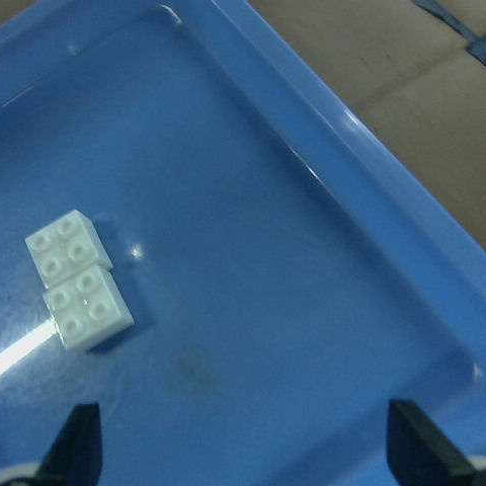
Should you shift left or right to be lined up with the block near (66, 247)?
I'm going with left.
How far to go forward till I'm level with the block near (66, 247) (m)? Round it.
The block near (66, 247): 0.09 m.
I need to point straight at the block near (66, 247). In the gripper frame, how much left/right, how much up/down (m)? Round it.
Shift 0.08 m to the left and 0.05 m up.
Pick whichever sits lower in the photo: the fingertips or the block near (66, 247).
In the photo, the fingertips appear lower than the block near (66, 247).
